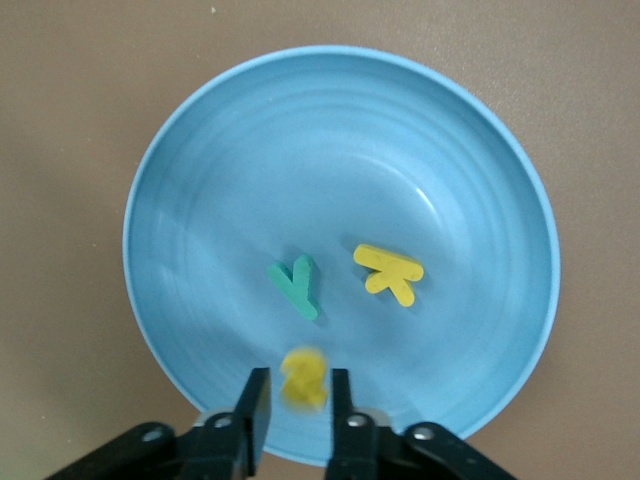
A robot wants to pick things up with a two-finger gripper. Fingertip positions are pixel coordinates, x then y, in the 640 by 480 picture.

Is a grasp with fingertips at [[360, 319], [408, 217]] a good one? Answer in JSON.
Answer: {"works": true}

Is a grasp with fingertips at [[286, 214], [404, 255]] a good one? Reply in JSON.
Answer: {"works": false, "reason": "finger_hits_object"}

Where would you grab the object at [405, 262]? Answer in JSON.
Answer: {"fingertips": [[343, 278], [441, 263]]}

